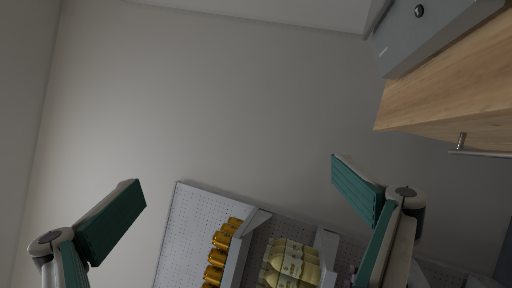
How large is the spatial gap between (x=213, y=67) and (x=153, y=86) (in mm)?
426

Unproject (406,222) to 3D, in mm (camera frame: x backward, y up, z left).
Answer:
(-98, -35, -66)

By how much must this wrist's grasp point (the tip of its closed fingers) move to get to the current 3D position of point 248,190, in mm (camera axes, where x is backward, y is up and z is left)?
(-1146, -249, 30)

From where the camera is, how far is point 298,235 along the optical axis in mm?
1211

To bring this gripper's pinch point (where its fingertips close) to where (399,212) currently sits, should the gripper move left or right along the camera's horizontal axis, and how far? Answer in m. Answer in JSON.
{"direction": "right", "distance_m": 0.077}

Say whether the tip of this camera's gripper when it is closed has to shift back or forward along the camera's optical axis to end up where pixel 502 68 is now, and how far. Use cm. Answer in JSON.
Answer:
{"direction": "forward", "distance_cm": 6.3}

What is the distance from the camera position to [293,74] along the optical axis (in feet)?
4.12

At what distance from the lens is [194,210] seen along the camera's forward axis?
1.34 meters

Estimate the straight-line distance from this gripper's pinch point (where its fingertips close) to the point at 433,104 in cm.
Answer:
35.3

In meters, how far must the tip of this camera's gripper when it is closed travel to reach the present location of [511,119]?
0.36

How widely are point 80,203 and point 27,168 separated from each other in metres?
0.50

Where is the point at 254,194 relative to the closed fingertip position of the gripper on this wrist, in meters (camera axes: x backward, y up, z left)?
(-1.139, -0.271, -0.005)

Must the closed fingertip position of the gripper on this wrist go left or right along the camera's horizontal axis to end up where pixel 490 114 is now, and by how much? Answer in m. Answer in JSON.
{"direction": "right", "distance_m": 0.273}

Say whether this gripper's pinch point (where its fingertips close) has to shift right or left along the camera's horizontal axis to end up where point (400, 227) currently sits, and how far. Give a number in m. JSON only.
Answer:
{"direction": "right", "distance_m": 0.076}

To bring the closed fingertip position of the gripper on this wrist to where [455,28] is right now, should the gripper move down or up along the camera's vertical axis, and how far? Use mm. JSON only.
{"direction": "up", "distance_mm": 179}

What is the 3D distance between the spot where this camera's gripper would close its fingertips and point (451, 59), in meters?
0.38

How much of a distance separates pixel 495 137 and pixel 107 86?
6.120ft

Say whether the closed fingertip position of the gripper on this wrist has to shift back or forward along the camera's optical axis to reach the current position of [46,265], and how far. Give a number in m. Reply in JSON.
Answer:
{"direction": "back", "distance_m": 0.071}

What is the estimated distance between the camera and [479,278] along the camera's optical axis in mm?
1027

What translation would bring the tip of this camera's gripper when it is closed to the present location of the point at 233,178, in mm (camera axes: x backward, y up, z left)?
(-1165, -180, 121)
